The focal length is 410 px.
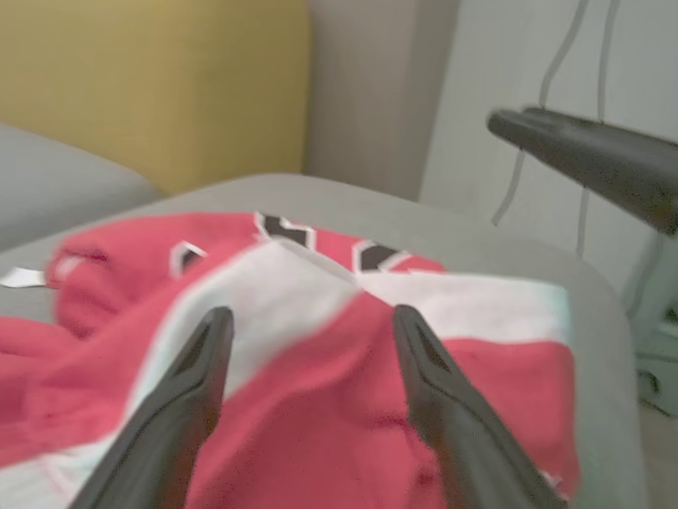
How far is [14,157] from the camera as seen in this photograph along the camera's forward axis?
56.7 centimetres

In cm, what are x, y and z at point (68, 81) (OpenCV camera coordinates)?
(-53.0, -33.9, 77.7)

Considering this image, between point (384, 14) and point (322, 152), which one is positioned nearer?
point (384, 14)

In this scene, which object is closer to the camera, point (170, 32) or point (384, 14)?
point (170, 32)

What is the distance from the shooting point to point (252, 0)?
61.9 centimetres

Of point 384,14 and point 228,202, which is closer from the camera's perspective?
point 228,202

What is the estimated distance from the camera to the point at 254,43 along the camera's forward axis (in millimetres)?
644

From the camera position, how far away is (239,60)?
2.083 ft

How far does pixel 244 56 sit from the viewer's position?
2.095 ft

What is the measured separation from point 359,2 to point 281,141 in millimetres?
291

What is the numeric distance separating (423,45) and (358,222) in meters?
0.486

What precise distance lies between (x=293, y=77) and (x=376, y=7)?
0.661 ft

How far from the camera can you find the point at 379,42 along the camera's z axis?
0.786 meters

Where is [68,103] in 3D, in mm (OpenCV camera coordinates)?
(-542, -304, 796)

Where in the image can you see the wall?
(578, 67)

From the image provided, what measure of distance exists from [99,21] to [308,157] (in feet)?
1.492

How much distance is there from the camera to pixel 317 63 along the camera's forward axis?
2.795 ft

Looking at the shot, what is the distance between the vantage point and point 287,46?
2.300ft
